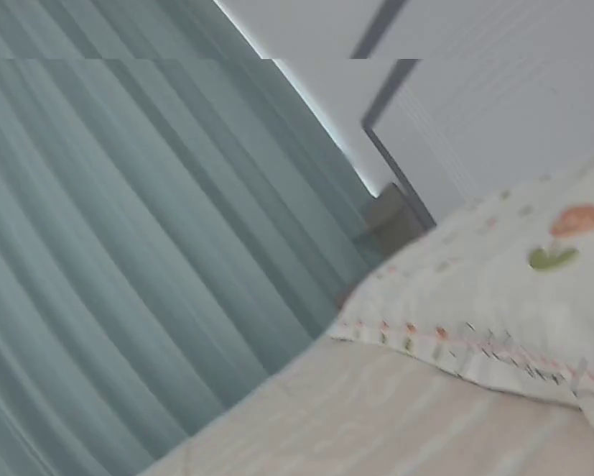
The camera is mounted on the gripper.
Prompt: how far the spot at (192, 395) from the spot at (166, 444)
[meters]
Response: 0.22 meters

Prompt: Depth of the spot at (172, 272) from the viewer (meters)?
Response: 1.30 meters

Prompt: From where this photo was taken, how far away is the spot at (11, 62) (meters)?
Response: 1.39 meters

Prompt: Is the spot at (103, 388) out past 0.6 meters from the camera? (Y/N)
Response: Y

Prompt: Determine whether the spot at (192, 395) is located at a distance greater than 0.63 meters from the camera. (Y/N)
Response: Y

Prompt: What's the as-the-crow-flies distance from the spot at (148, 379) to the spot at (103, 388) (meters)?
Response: 0.18 meters

